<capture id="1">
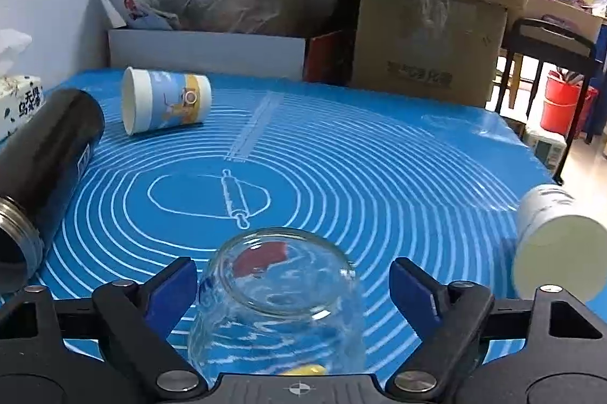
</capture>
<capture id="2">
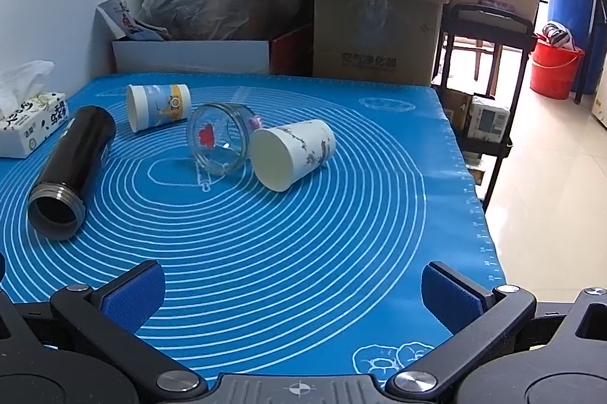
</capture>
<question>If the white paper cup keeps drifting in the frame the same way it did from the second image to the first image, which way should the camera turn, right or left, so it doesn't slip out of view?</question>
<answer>left</answer>
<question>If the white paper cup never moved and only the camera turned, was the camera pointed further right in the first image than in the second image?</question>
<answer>yes</answer>
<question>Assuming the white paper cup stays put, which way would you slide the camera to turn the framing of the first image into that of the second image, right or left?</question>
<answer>left</answer>
